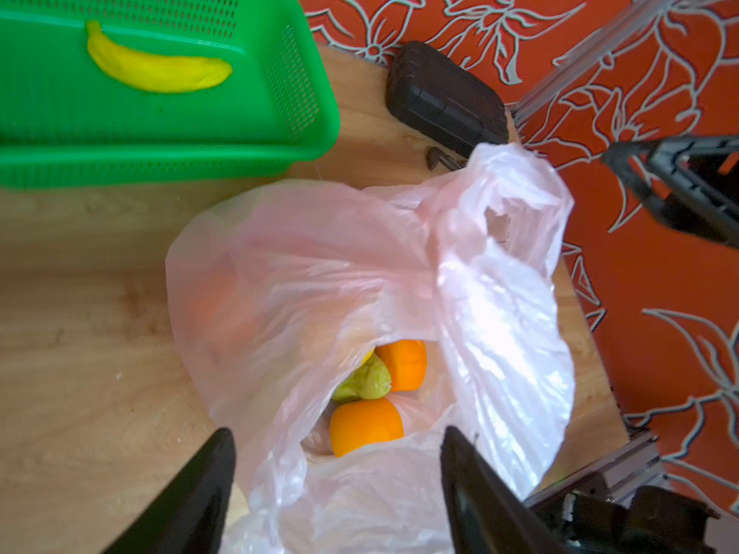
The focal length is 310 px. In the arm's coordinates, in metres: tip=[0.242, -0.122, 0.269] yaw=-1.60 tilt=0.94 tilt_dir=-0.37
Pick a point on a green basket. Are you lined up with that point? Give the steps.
Green basket: pixel (3, 105)
Spot straight below the gripper: (280, 433)
Gap right in the image ≈ -0.244 m
Gap up in the image ≈ 0.268 m
Image right, in the arm's axes = (cos(yaw), sin(yaw)) = (cos(-1.60), sin(-1.60)) = (-0.029, -1.000)
Image up, in the arm's axes = (-sin(yaw), cos(yaw)) = (1.000, -0.029)
Move = gap right × image right + gap up × image up = -0.244 × (-0.029, -1.000) + 0.268 × (1.000, -0.029) = (0.275, 0.236) m
Goal = tip + move = (0.242, -0.122) + (0.275, 0.236) = (0.517, 0.114) m
Length of the move = √(0.275² + 0.236²) = 0.362 m
Lined up (within 0.02 m)? 0.362 ≥ 0.02, so no
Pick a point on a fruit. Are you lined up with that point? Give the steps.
Fruit: pixel (366, 422)
Spot straight below the gripper: (280, 433)
Gap right in the image ≈ 0.126 m
Gap up in the image ≈ -0.002 m
Image right, in the arm's axes = (cos(yaw), sin(yaw)) = (cos(-1.60), sin(-1.60)) = (-0.029, -1.000)
Image up, in the arm's axes = (-sin(yaw), cos(yaw)) = (1.000, -0.029)
Move = gap right × image right + gap up × image up = 0.126 × (-0.029, -1.000) + (-0.002) × (1.000, -0.029) = (-0.006, -0.126) m
Goal = tip + move = (0.242, -0.122) + (-0.006, -0.126) = (0.236, -0.248) m
Length of the move = √((-0.006)² + (-0.126)²) = 0.126 m
Lined up (within 0.02 m)? 0.126 ≥ 0.02, so no
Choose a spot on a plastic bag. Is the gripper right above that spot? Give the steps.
Plastic bag: pixel (314, 270)
Spot straight below the gripper: (280, 433)
Gap right in the image ≈ 0.014 m
Gap up in the image ≈ 0.076 m
Image right, in the arm's axes = (cos(yaw), sin(yaw)) = (cos(-1.60), sin(-1.60)) = (-0.029, -1.000)
Image up, in the arm's axes = (-sin(yaw), cos(yaw)) = (1.000, -0.029)
Move = gap right × image right + gap up × image up = 0.014 × (-0.029, -1.000) + 0.076 × (1.000, -0.029) = (0.076, -0.016) m
Goal = tip + move = (0.242, -0.122) + (0.076, -0.016) = (0.318, -0.138) m
Length of the move = √(0.076² + (-0.016)²) = 0.078 m
Lined up (within 0.02 m)? 0.078 ≥ 0.02, so no
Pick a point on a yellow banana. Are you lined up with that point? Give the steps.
Yellow banana: pixel (148, 72)
Spot straight below the gripper: (280, 433)
Gap right in the image ≈ -0.131 m
Gap up in the image ≈ 0.339 m
Image right, in the arm's axes = (cos(yaw), sin(yaw)) = (cos(-1.60), sin(-1.60)) = (-0.029, -1.000)
Image up, in the arm's axes = (-sin(yaw), cos(yaw)) = (1.000, -0.029)
Move = gap right × image right + gap up × image up = -0.131 × (-0.029, -1.000) + 0.339 × (1.000, -0.029) = (0.343, 0.121) m
Goal = tip + move = (0.242, -0.122) + (0.343, 0.121) = (0.585, -0.001) m
Length of the move = √(0.343² + 0.121²) = 0.364 m
Lined up (within 0.02 m)? 0.364 ≥ 0.02, so no
